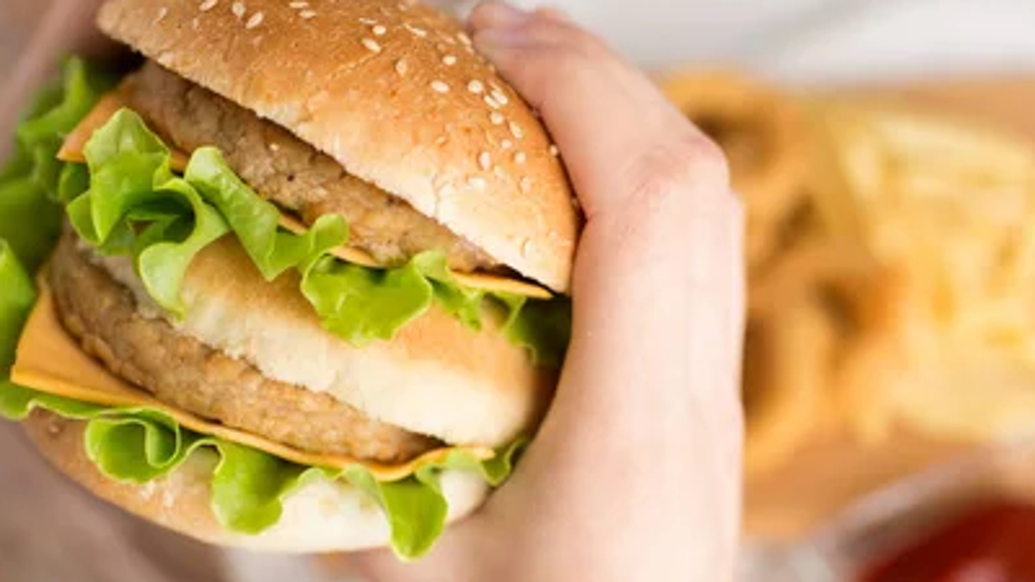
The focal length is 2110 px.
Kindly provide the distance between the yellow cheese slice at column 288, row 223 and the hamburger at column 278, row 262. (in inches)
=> 0.6
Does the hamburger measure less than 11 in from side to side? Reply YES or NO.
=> YES.
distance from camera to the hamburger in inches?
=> 15.9
